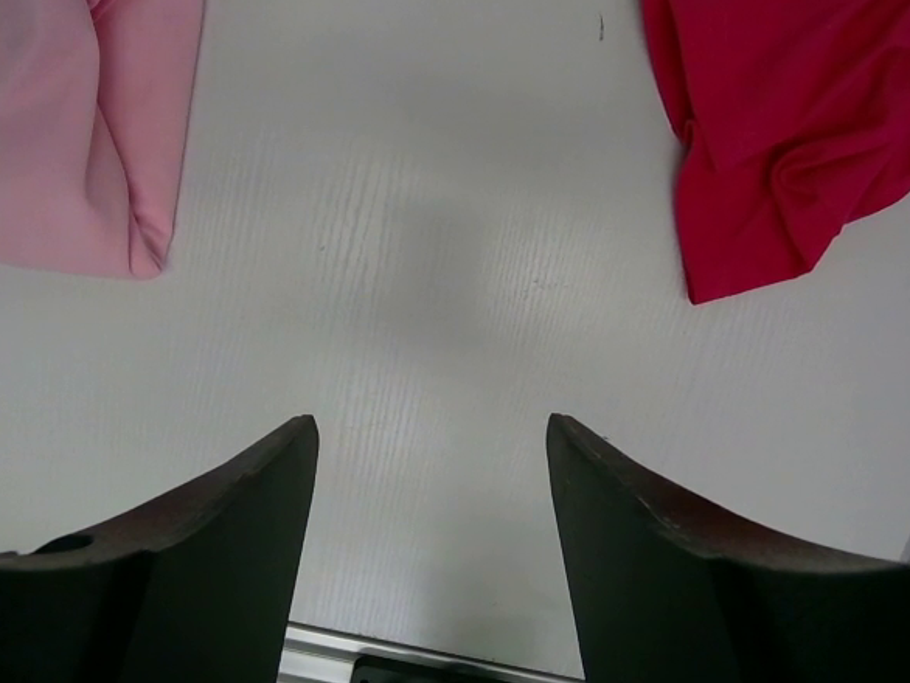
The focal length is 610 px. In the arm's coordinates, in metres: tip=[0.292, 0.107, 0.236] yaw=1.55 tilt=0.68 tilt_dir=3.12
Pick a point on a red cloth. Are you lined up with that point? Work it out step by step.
Red cloth: at (775, 115)
Spot straight below the gripper: (433, 308)
Gap right in the picture ≈ 0.179 m
Gap up in the picture ≈ 0.106 m
Picture right, in the arm's axes = (cos(yaw), sin(yaw)) = (cos(1.55), sin(1.55)) = (0.021, 1.000)
Picture up, in the arm's axes = (-sin(yaw), cos(yaw)) = (-1.000, 0.021)
Move = gap right × picture right + gap up × picture up = 0.179 × (0.021, 1.000) + 0.106 × (-1.000, 0.021) = (-0.102, 0.181) m
New position = tip + move = (0.292, 0.107) + (-0.102, 0.181) = (0.190, 0.288) m
Length of the move = √((-0.102)² + 0.181²) = 0.208 m
Lined up (within 0.02 m)? 0.208 ≥ 0.02, so no
